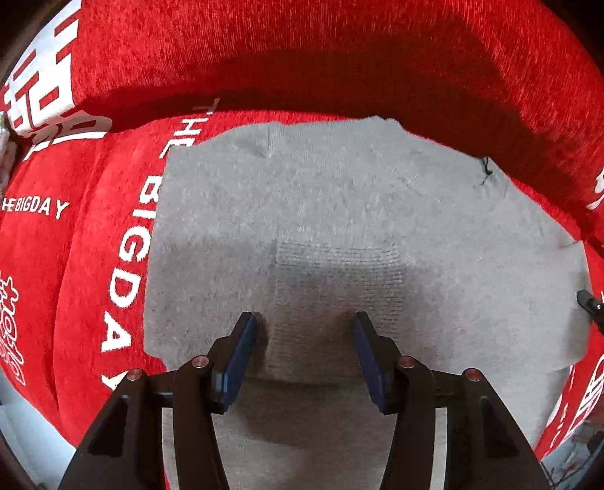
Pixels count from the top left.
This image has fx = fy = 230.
[request] Check whether the distance from the camera to the surface at column 282, row 77 exceeds 93 mm. Answer yes or no.
[reply] yes
[request] Could you estimate how far the surface at column 237, row 222 is from the camera? [mm]
[reply] approx. 142 mm
[request] How far does the surface at column 359, row 212 lie from the point of view of this shot? [mm]
[reply] approx. 151 mm
